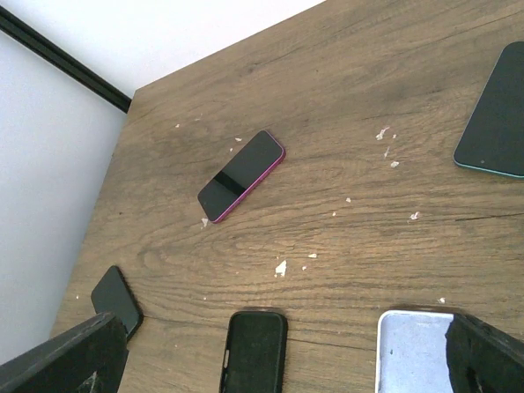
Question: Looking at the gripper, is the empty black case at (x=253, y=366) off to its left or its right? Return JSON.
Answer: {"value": "left"}

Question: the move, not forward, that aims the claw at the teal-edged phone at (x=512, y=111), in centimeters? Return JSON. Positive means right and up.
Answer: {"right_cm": 21.6, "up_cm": 2.1}

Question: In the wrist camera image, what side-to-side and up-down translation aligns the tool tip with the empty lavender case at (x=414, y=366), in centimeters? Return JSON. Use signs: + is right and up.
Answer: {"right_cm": 11.1, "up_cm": -17.1}

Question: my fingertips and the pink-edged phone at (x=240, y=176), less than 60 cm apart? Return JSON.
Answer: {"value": true}

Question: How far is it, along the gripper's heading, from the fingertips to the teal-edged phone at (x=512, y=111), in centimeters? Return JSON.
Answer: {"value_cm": 26.5}

